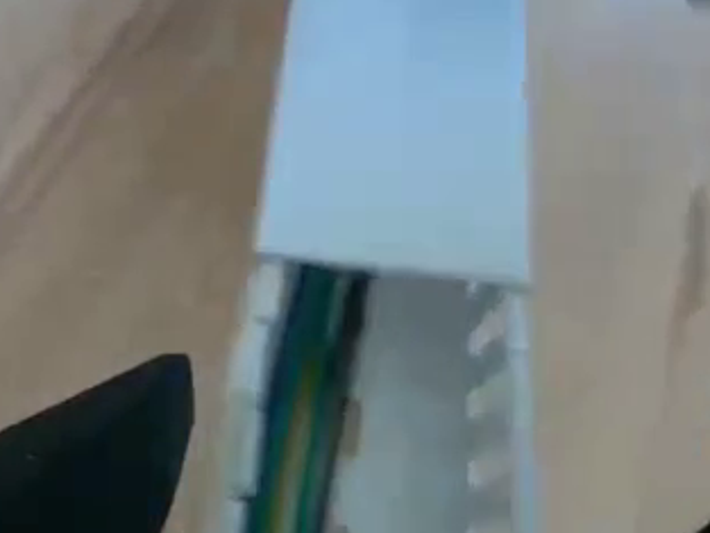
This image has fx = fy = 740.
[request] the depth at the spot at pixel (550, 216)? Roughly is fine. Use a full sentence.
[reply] The depth of the spot at pixel (550, 216) is 20 centimeters.
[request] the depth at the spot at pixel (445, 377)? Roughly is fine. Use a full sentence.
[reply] The depth of the spot at pixel (445, 377) is 17 centimeters.
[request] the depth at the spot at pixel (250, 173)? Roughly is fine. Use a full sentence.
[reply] The depth of the spot at pixel (250, 173) is 19 centimeters.
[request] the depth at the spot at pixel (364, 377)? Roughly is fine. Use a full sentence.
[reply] The depth of the spot at pixel (364, 377) is 17 centimeters.
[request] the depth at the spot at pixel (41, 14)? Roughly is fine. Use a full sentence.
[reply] The depth of the spot at pixel (41, 14) is 20 centimeters.
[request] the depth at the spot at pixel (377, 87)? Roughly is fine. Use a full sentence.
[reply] The depth of the spot at pixel (377, 87) is 14 centimeters.
